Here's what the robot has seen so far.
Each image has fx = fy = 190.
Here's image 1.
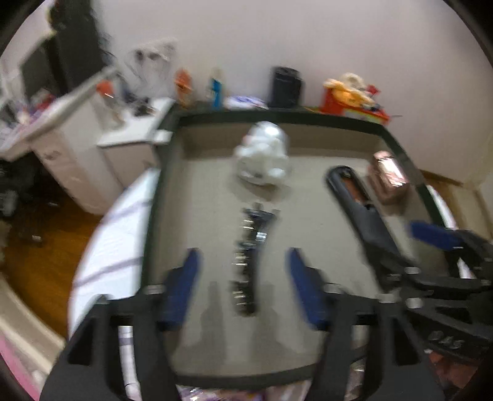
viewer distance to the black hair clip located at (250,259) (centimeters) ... 14.8
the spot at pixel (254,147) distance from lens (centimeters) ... 16.3
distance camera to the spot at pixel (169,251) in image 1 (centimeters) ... 14.5
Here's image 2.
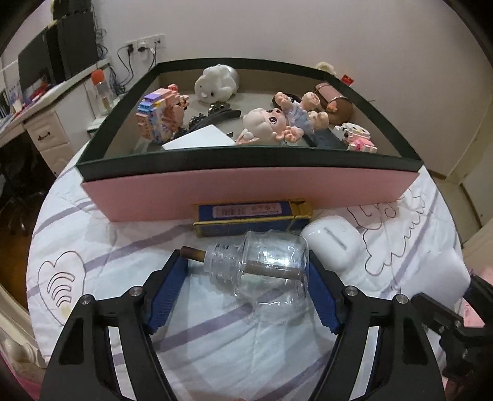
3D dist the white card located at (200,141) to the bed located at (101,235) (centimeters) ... 10.7
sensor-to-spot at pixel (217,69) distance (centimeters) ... 19.3
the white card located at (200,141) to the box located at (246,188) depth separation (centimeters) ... 3.0
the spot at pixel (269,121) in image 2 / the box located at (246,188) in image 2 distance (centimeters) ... 7.0
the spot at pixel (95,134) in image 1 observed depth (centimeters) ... 66.1
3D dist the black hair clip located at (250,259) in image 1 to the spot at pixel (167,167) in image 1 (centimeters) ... 10.7
